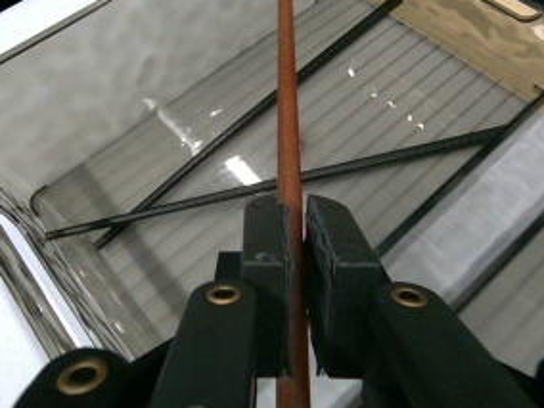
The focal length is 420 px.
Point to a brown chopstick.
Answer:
(286,83)

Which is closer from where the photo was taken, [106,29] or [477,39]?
[106,29]

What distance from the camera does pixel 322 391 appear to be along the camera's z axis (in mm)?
172

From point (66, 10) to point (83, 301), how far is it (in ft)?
0.726

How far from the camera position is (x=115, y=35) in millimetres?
190

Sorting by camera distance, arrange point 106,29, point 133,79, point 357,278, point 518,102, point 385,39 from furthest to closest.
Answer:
1. point 385,39
2. point 518,102
3. point 133,79
4. point 106,29
5. point 357,278

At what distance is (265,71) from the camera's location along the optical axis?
0.249 meters

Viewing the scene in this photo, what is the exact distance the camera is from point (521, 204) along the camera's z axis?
20.6 centimetres

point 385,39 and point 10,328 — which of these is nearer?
point 10,328

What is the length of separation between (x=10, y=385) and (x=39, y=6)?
25.4cm

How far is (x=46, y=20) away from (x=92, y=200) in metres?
0.156

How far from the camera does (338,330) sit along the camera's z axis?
0.075 metres

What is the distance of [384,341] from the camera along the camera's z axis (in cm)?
6.5

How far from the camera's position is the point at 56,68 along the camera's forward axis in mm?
179

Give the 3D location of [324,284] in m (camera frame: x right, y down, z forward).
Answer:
(0.009, 0.015, 0.077)

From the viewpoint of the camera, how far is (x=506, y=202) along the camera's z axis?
20.7 centimetres

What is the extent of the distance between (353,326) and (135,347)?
0.450 feet

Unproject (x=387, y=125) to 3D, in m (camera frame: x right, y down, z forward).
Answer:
(0.063, -0.043, 0.229)
